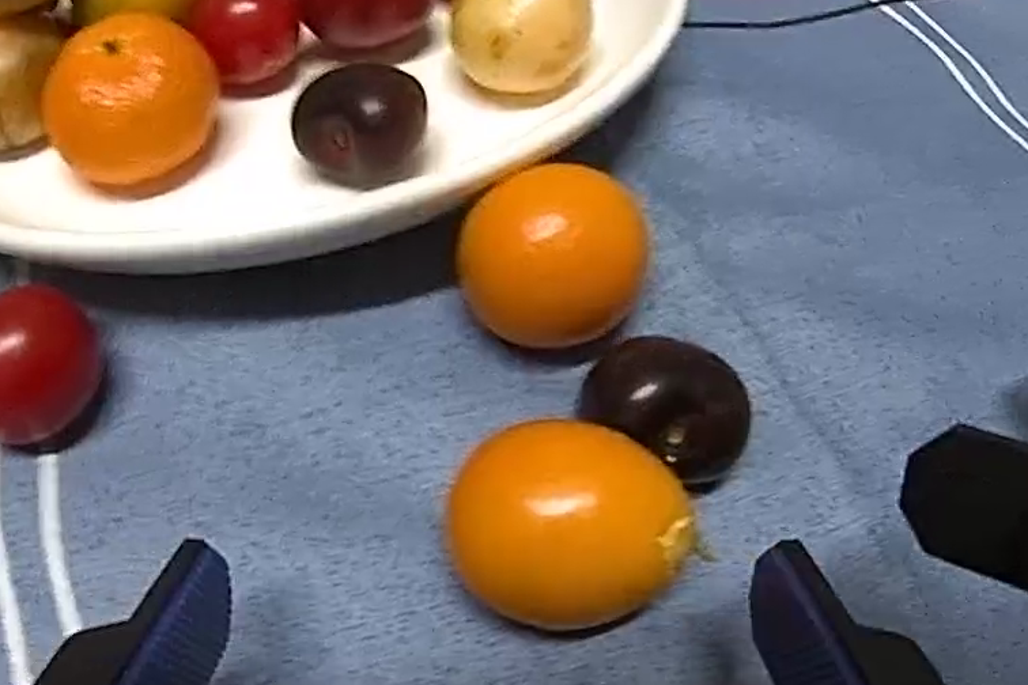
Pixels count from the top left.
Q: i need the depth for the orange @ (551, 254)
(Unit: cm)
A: Roughly 15.6 cm from the viewpoint.
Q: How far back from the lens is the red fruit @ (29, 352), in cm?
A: 14.3 cm from the camera.
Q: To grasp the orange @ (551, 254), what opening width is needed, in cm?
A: About 3.7 cm, judging by the image.
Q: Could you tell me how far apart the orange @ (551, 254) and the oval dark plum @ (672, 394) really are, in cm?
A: Just about 3.5 cm.
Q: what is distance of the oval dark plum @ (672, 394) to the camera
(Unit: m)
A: Close to 0.143 m.
